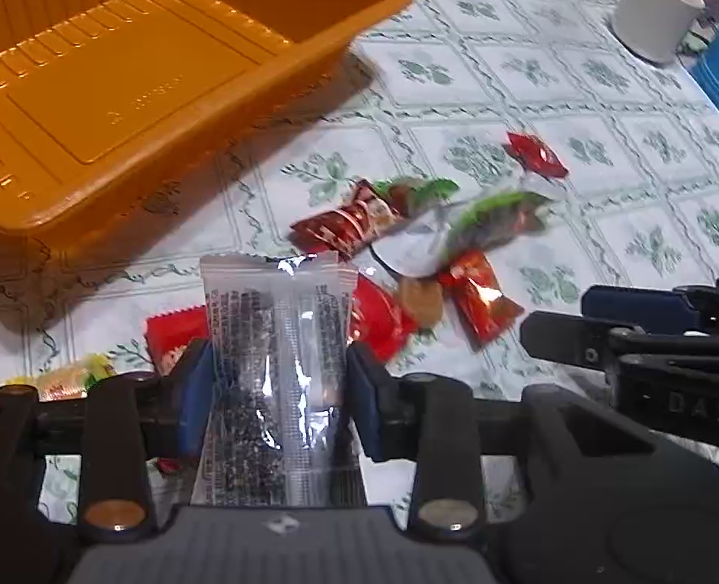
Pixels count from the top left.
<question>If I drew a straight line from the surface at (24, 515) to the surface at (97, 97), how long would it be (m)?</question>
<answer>Looks like 0.285 metres.</answer>
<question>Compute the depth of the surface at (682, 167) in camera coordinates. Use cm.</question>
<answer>Roughly 40.7 centimetres from the viewpoint.</answer>
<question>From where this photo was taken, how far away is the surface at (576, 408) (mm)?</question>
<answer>That's 92 millimetres.</answer>
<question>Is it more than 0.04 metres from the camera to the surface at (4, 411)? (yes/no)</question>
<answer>yes</answer>
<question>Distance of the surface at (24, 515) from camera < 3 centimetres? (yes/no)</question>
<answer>no</answer>
